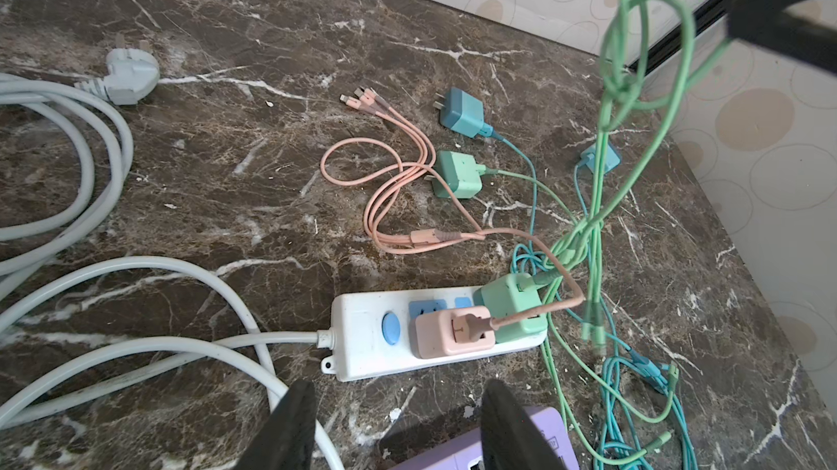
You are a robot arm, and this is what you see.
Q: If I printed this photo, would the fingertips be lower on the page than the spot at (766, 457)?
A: no
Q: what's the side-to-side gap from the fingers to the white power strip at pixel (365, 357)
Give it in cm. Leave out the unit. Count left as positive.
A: +1.9
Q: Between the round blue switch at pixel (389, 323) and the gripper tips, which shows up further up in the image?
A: the round blue switch at pixel (389, 323)
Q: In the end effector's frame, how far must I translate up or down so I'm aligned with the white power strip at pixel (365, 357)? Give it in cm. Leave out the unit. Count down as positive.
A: +10.1
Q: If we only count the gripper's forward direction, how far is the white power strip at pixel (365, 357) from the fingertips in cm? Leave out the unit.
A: 10.2
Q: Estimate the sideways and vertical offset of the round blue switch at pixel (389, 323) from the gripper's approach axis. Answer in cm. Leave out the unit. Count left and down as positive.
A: +0.3, +9.3
